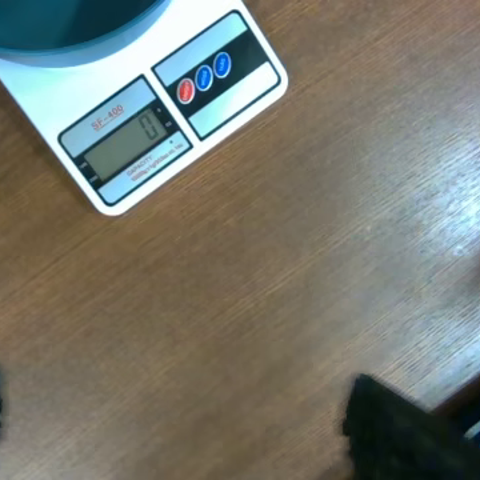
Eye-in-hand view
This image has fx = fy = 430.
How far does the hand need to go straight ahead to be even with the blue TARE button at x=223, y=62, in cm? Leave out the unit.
22.9

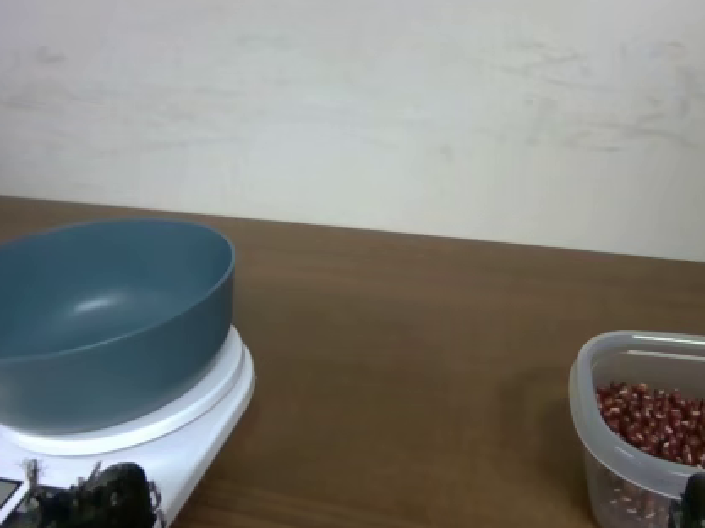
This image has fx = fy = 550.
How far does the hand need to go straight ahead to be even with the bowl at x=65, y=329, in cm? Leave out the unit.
24.9

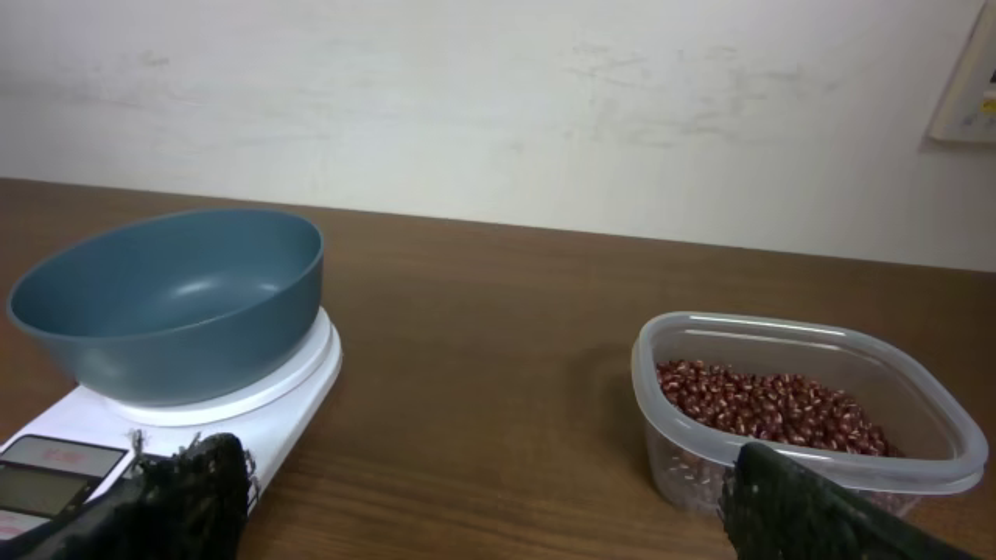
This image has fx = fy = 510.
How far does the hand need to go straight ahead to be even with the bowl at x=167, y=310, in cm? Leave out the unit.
24.9

